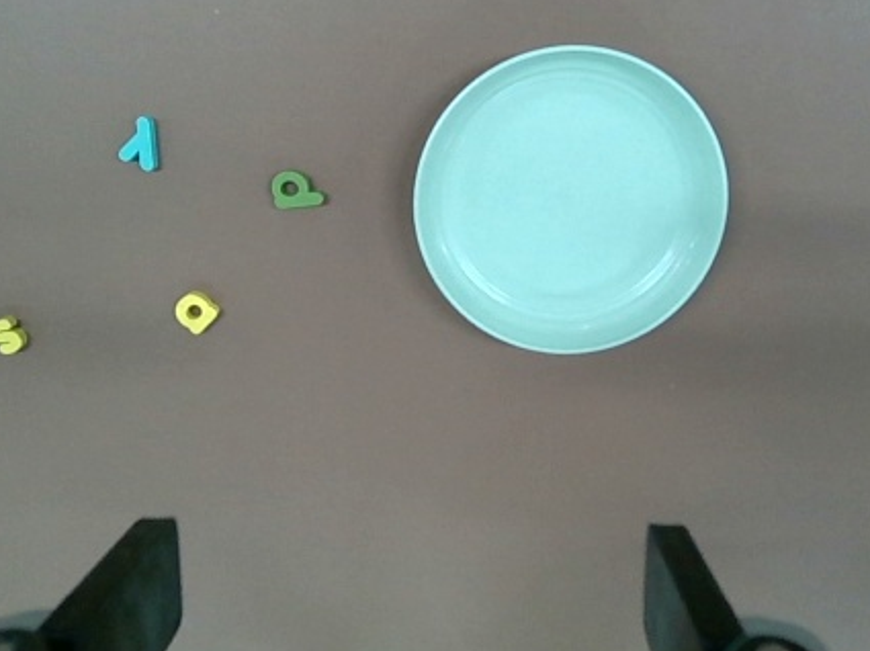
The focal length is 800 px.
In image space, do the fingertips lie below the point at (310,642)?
No.

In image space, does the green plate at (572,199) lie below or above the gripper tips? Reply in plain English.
The green plate at (572,199) appears above the gripper tips in the 2D image.

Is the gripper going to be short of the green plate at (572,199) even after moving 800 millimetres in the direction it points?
No

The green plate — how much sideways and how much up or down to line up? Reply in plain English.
80 millimetres to the right and 53 millimetres up, roughly.

